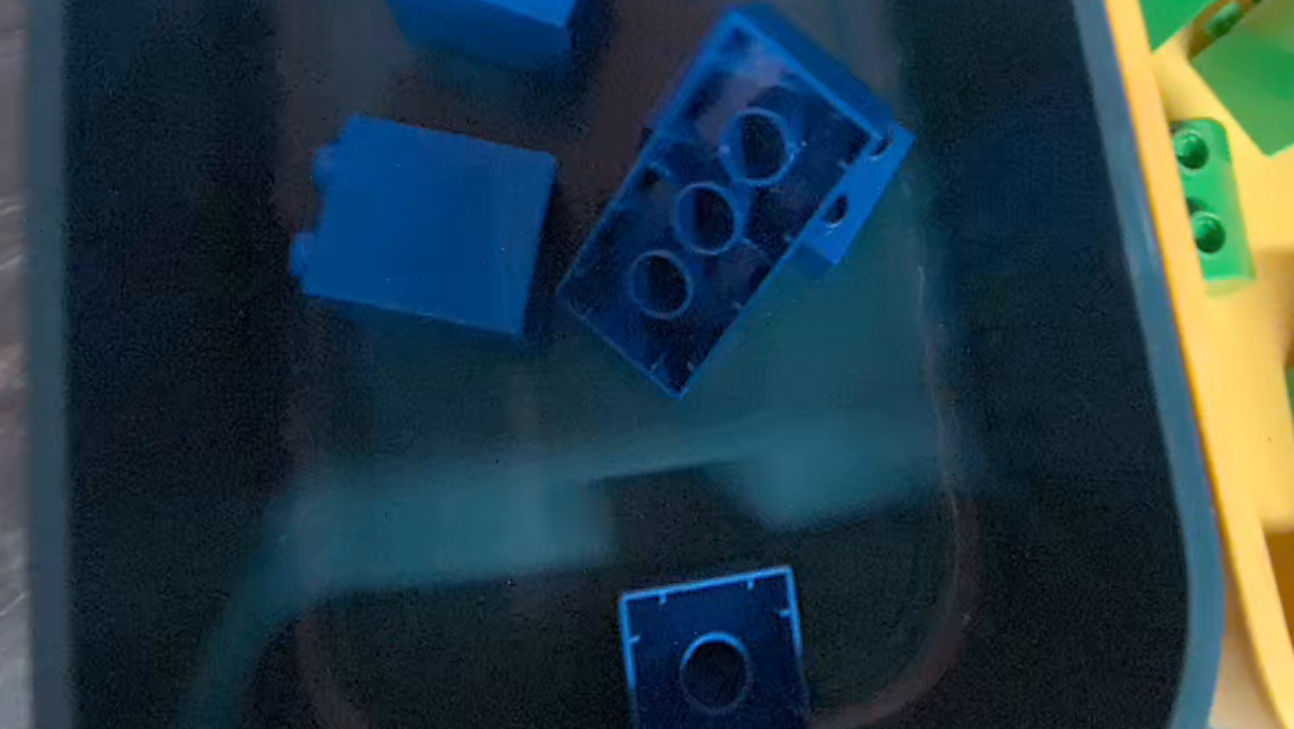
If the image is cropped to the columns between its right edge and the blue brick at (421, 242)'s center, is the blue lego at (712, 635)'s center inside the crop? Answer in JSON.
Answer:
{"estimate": "yes"}
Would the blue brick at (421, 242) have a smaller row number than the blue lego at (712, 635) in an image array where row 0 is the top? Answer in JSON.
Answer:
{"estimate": "yes"}
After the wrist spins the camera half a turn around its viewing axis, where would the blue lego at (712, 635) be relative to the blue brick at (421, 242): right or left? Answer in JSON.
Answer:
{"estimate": "left"}
